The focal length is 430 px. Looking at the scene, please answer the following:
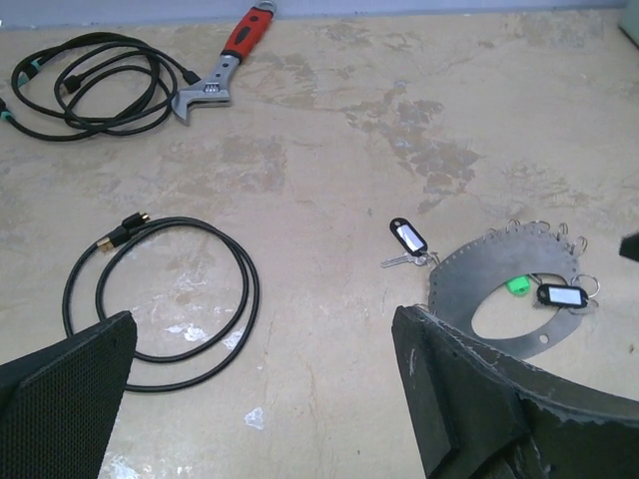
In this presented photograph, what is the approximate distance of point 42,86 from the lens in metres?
0.50

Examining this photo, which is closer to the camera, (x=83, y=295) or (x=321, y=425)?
(x=321, y=425)

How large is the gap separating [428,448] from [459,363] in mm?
32

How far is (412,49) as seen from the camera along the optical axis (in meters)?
0.60

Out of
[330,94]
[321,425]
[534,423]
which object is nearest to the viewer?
[534,423]

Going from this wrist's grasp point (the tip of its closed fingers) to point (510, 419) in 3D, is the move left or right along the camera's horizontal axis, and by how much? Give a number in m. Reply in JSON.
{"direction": "right", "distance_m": 0.049}

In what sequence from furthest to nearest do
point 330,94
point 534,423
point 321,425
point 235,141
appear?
point 330,94
point 235,141
point 321,425
point 534,423

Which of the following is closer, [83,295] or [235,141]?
[83,295]

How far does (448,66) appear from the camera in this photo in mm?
587

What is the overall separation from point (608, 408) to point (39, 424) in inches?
4.06

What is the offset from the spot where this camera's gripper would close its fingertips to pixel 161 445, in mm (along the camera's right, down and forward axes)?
(-110, 139, 185)

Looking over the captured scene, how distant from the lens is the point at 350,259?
0.43 m

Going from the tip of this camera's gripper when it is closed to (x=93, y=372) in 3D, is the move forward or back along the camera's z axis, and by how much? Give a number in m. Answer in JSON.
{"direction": "back", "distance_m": 0.045}

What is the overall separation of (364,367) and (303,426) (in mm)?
73

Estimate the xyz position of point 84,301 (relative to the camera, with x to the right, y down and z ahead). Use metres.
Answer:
(-0.217, 0.058, 0.381)

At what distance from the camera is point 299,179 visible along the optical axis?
47.2 centimetres

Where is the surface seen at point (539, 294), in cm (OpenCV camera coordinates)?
(21.2, 5.4, 42.5)

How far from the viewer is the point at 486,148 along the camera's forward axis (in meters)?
0.52

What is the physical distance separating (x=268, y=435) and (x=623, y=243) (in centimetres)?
28.8

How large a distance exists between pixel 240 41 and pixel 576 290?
1.590 ft

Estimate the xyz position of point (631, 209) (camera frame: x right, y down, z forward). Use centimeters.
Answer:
(34.7, -3.4, 49.5)

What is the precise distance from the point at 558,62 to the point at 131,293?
627 millimetres

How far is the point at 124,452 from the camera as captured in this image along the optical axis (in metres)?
0.33

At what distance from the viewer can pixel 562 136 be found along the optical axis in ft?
1.77

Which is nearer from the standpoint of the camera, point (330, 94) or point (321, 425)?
point (321, 425)

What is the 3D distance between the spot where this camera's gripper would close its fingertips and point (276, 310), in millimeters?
253

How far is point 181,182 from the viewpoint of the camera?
1.494 feet
